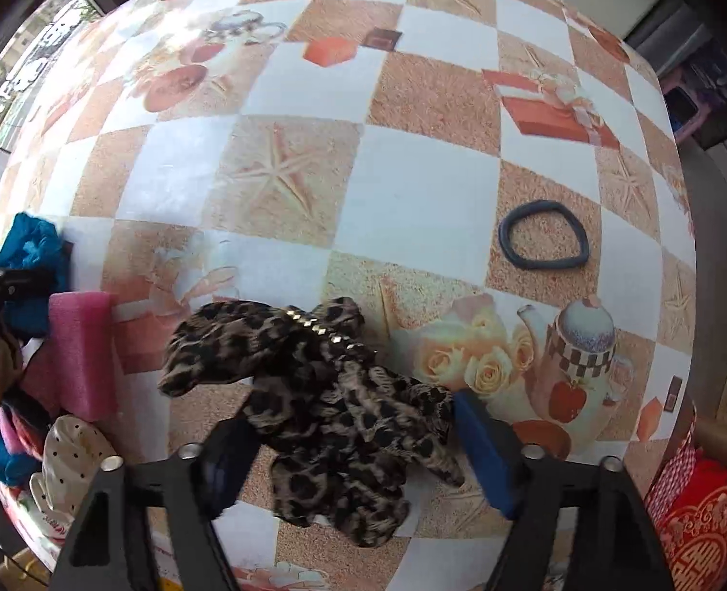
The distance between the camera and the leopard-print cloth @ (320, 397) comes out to 96 millimeters.
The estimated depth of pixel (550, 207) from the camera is 117 millimeters.
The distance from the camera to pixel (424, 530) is 111 millimeters.
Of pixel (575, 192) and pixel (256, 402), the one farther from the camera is pixel (575, 192).
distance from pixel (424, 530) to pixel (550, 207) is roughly 169 millimeters
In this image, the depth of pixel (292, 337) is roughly 94 millimeters.
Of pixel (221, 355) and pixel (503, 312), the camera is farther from pixel (503, 312).
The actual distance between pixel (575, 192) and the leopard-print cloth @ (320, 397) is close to 156 millimeters.
